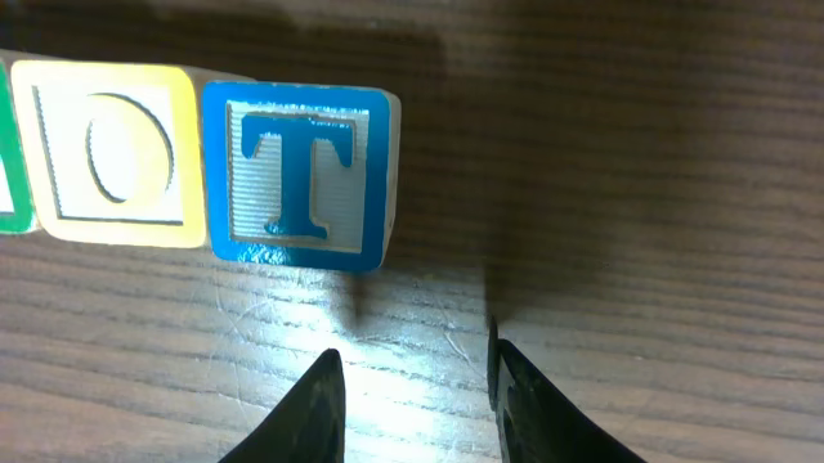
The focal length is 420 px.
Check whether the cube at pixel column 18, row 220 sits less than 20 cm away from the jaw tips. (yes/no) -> Yes
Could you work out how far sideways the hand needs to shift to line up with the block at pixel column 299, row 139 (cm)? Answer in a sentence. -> My estimate is 1.7 cm left.
